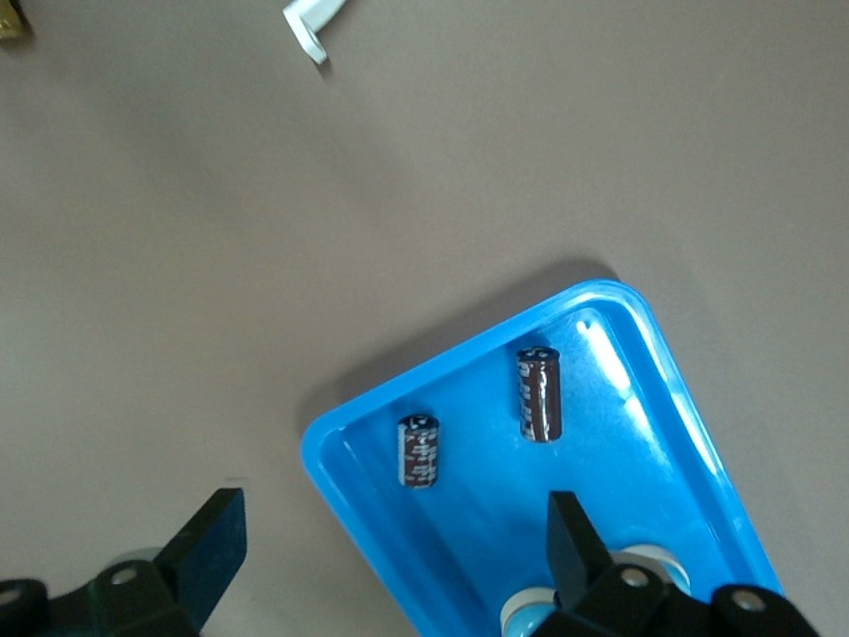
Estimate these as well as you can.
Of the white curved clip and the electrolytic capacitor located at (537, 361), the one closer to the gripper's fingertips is the electrolytic capacitor.
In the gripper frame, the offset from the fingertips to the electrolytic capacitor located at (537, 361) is 8.2 cm to the right, 2.2 cm up and 17.8 cm forward.
